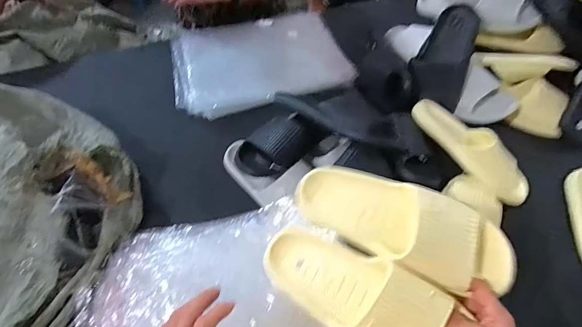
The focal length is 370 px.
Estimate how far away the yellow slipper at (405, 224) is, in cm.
43.5
